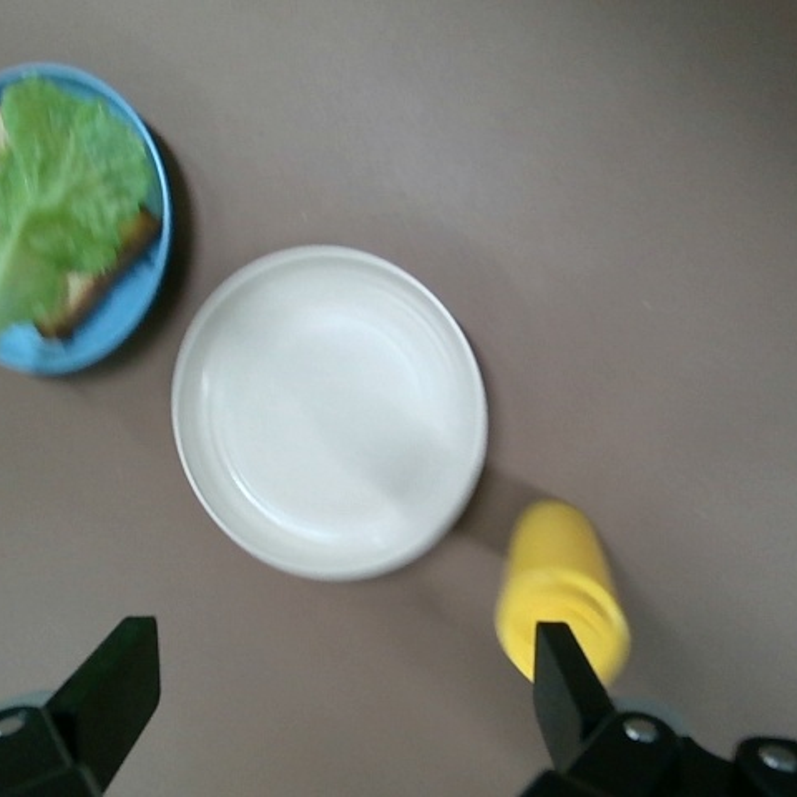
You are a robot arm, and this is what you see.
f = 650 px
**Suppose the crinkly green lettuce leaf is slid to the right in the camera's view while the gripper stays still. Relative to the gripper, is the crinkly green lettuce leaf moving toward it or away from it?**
Toward it

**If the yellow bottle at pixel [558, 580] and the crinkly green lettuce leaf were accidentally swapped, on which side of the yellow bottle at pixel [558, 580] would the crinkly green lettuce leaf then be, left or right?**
Right

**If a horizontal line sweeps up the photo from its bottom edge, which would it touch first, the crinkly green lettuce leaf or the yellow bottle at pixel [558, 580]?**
The yellow bottle

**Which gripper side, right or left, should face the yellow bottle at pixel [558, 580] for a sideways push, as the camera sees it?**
Right

